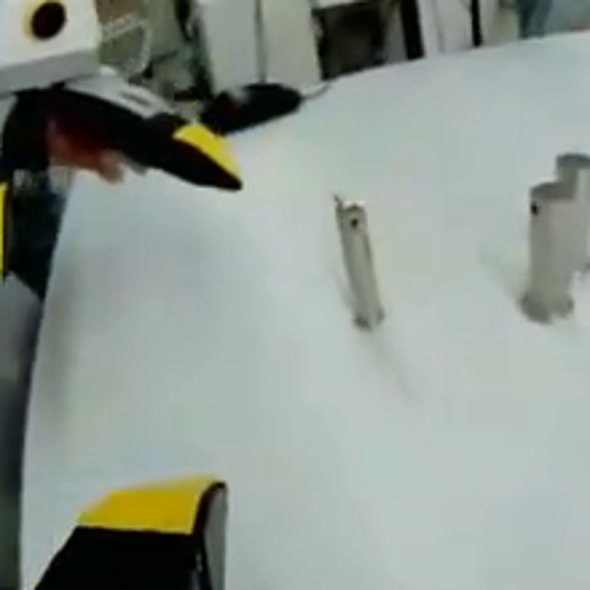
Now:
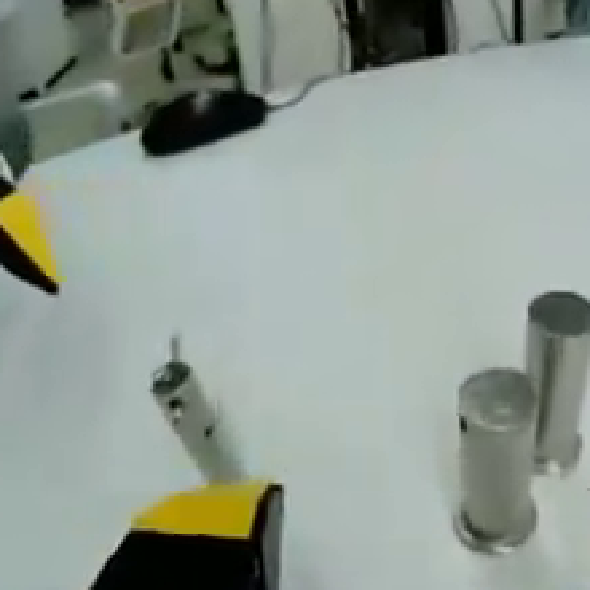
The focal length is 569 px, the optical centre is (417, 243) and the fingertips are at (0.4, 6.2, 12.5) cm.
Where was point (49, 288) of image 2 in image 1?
[235, 187]
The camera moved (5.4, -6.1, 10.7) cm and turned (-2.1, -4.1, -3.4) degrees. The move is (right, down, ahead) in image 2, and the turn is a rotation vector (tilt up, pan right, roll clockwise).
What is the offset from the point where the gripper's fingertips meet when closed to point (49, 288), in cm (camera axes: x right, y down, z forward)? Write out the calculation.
Same point in image 1: (235, 187)
Lens distortion: too large to triangulate
Depth ≈ 18.0 cm
Right of the camera ≈ -13.7 cm
Down from the camera ≈ 1.7 cm
From the fingertips = (right, down, depth) - fingertips = (-13.7, 1.7, 18.0) - (0.4, 6.2, 12.5) = (-14.1, -4.5, 5.5) cm
Between the fingers? no
